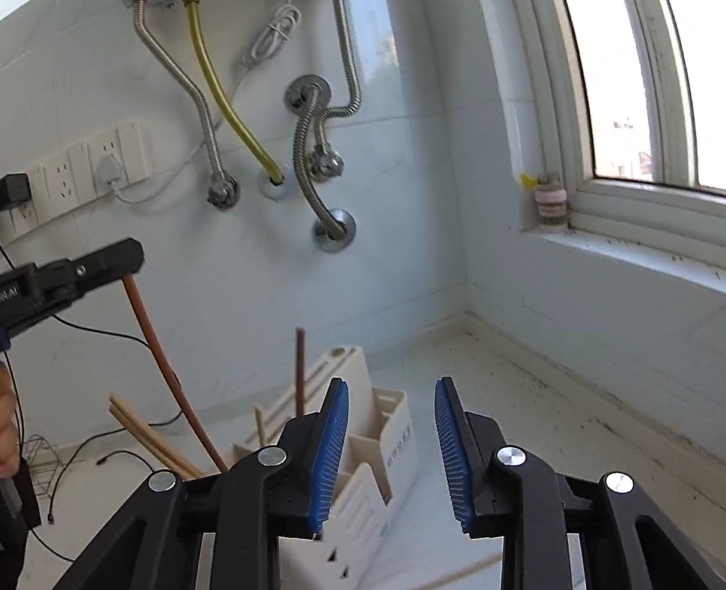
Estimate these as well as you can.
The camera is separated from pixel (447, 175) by 58 cm.
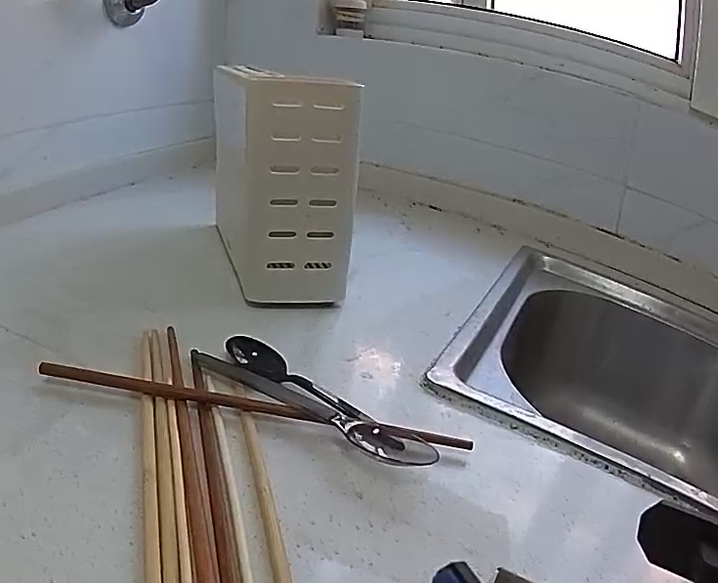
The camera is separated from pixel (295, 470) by 29 cm.
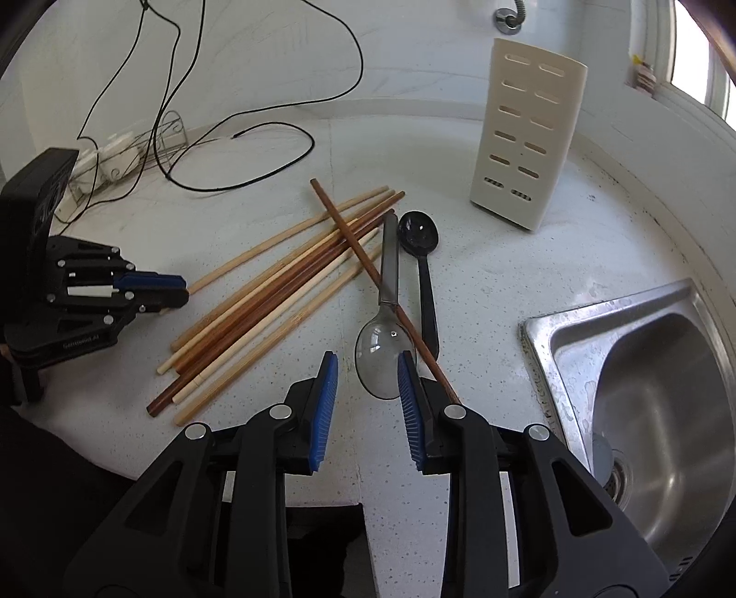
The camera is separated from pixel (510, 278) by 20 cm.
